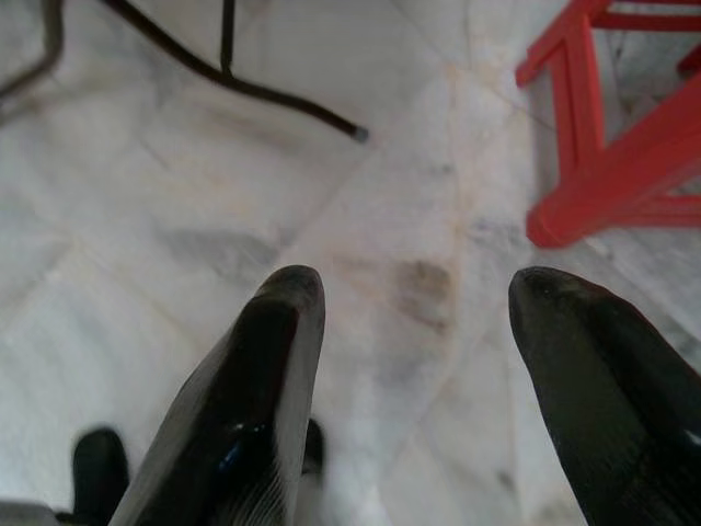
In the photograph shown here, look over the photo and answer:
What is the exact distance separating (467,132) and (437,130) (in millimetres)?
52

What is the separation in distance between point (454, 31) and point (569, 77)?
27.4cm

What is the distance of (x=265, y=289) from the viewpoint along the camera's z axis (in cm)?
8.2

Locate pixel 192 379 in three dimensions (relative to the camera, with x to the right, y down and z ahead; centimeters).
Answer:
(-2.4, 1.8, 6.6)

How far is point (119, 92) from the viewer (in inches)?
31.88

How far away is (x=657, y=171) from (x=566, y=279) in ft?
1.698

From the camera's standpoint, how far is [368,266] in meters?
0.706

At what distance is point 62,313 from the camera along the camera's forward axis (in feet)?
2.204

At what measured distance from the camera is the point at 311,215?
723 mm

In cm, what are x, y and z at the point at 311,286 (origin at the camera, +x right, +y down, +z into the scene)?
(-0.9, 0.5, 9.2)

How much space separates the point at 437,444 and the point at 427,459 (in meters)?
0.026

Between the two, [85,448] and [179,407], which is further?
[85,448]

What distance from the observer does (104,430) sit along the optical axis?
0.632 metres

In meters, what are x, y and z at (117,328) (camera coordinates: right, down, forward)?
(-0.355, 0.102, 0.668)

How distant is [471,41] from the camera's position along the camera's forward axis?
0.824 m

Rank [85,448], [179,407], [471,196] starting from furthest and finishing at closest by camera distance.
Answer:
[471,196] → [85,448] → [179,407]

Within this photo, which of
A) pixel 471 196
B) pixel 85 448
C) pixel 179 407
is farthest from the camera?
pixel 471 196

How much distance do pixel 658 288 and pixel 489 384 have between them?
12.98 inches

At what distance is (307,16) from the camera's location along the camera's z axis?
2.779ft

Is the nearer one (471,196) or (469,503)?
(469,503)

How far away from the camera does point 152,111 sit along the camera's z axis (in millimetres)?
793

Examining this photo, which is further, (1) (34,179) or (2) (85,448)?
(1) (34,179)

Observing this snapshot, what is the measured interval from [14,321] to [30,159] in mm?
290
